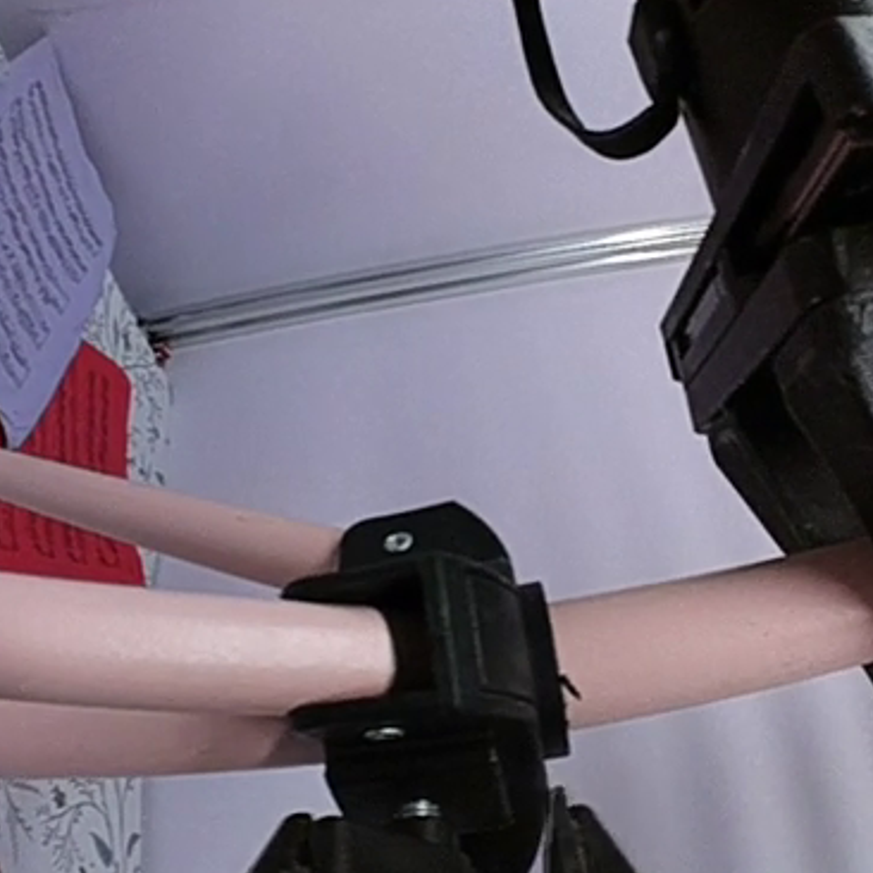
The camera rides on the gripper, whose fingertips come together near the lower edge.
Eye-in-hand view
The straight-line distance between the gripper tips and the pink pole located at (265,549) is 6.3 cm.
